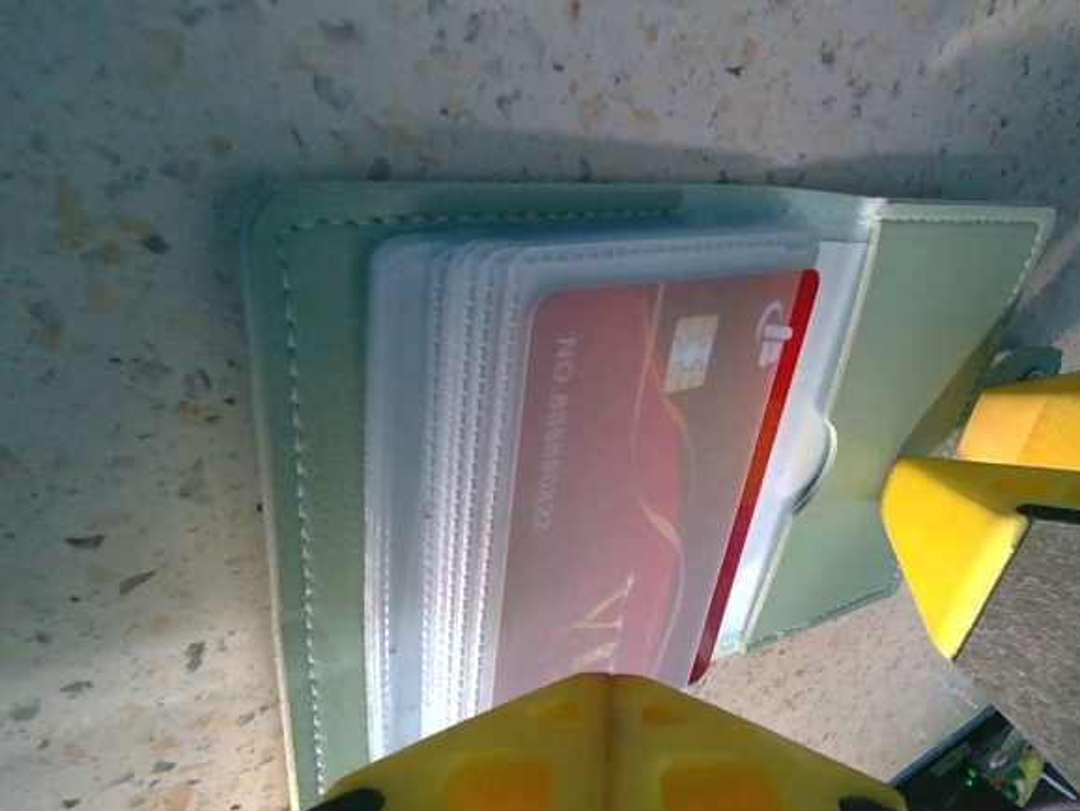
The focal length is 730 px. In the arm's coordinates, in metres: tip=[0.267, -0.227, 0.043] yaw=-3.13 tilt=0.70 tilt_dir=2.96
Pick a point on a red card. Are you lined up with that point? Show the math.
Red card: at (636, 468)
Going straight down, the gripper lands at: (514, 617)
Offset right in the picture ≈ 0.022 m
Offset up in the picture ≈ 0.018 m
Picture right, in the arm's axes = (cos(yaw), sin(yaw)) = (cos(-3.13), sin(-3.13)) = (-1.000, -0.012)
Picture up, in the arm's axes = (-sin(yaw), cos(yaw)) = (0.012, -1.000)
Move = offset right * picture right + offset up * picture up = 0.022 * (-1.000, -0.012) + 0.018 * (0.012, -1.000) = (-0.022, -0.018) m
New position = tip + move = (0.267, -0.227) + (-0.022, -0.018) = (0.245, -0.245) m
Length of the move = sqrt((-0.022)^2 + (-0.018)^2) = 0.028 m
Lined up (within 0.02 m)? 0.028 >= 0.02, so no
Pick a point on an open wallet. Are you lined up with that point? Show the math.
Open wallet: at (322, 468)
Going straight down, the gripper lands at: (514, 617)
Offset right in the picture ≈ -0.019 m
Offset up in the picture ≈ 0.031 m
Picture right, in the arm's axes = (cos(yaw), sin(yaw)) = (cos(-3.13), sin(-3.13)) = (-1.000, -0.012)
Picture up, in the arm's axes = (-sin(yaw), cos(yaw)) = (0.012, -1.000)
Move = offset right * picture right + offset up * picture up = -0.019 * (-1.000, -0.012) + 0.031 * (0.012, -1.000) = (0.019, -0.031) m
New position = tip + move = (0.267, -0.227) + (0.019, -0.031) = (0.286, -0.258) m
Length of the move = sqrt(0.019^2 + (-0.031)^2) = 0.036 m
Lined up (within 0.02 m)? 0.036 >= 0.02, so no
